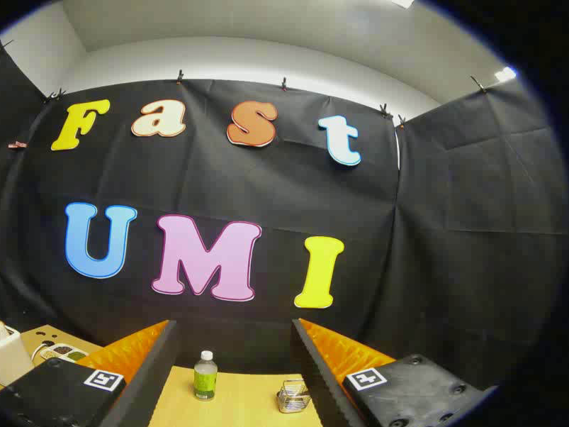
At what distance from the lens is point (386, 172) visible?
1014mm

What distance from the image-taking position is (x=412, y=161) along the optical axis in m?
0.987

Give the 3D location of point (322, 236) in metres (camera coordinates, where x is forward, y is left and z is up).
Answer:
(0.859, -0.142, -0.096)

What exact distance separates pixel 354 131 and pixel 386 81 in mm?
836

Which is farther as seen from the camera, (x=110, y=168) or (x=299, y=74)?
(x=299, y=74)

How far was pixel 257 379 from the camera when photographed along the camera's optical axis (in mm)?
590

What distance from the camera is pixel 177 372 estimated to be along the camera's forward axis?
0.542 m

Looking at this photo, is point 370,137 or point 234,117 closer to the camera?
point 234,117

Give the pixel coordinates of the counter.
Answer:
(240, 420)

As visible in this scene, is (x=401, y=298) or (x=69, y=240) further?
(x=401, y=298)

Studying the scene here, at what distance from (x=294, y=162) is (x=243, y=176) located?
8.54 inches

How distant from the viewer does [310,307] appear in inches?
31.43

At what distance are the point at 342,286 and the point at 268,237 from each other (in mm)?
366

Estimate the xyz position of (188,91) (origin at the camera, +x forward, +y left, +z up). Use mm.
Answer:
(880, 406, 667)

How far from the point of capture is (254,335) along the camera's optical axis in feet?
2.363

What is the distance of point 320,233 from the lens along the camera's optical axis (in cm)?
86.1

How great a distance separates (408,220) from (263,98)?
2.906ft

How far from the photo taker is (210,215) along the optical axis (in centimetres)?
77.3
